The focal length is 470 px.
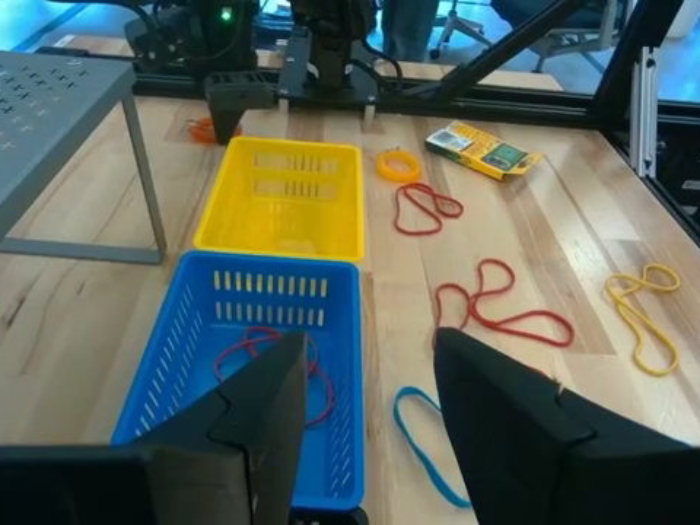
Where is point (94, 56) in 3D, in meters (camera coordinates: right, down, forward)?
(-0.348, -0.281, 0.628)

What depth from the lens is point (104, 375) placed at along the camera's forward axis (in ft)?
0.957

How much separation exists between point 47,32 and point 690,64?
4134mm

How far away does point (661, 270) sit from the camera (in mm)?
428

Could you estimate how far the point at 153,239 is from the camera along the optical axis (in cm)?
39.1

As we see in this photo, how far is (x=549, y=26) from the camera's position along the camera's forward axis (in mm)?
542

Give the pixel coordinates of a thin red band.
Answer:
[327, 390]

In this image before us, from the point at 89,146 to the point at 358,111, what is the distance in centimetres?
31.6

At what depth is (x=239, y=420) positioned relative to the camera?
0.063m

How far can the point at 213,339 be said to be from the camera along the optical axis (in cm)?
31.7

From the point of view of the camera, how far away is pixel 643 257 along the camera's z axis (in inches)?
17.26

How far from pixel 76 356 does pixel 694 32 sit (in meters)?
4.786

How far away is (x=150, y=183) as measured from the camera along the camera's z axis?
329mm

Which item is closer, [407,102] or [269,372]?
[269,372]

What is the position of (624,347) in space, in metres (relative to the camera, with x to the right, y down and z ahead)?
(0.205, 0.064, 0.356)

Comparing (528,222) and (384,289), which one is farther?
(528,222)

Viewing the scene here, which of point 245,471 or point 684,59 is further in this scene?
point 684,59

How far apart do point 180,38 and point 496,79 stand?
0.488 metres
